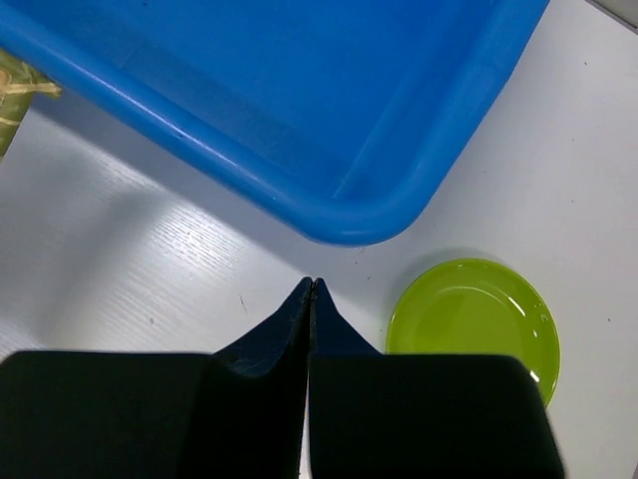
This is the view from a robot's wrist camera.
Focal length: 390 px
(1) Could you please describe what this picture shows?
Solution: The picture shows a view from above, past dark gripper jaws, of a pale surface holding a blue tray-like container and a round lime-green plate, with a greenish, leaf-like item partly visible at the left edge.
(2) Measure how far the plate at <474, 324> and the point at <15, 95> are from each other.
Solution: around 35.0 centimeters
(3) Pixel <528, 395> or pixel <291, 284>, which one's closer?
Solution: pixel <528, 395>
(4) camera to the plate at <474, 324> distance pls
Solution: around 33.7 centimeters
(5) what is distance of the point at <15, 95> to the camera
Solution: around 19.6 centimeters
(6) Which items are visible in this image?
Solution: A blue tray-like container, a lime-green plate, a partly visible greenish item tied with a pale strip, and a dark gripper are in view, along with a small part of a grey object at the top right corner.
